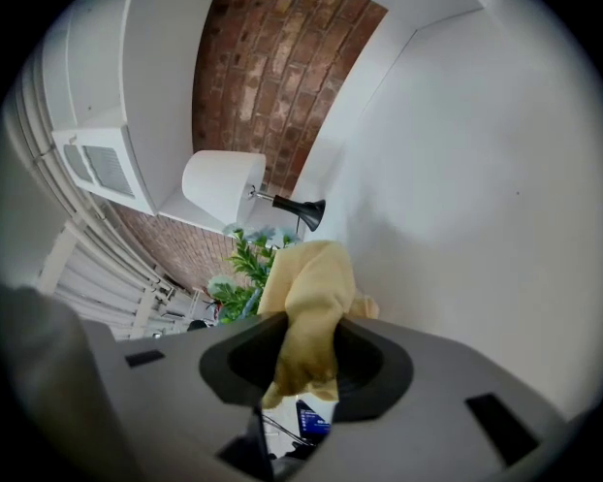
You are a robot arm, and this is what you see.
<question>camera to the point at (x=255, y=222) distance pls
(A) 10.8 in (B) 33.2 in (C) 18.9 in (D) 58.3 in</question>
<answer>(C) 18.9 in</answer>
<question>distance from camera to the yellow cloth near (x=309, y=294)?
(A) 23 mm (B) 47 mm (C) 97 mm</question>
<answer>(C) 97 mm</answer>
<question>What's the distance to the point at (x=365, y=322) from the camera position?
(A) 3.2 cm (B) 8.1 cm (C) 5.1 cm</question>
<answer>(B) 8.1 cm</answer>
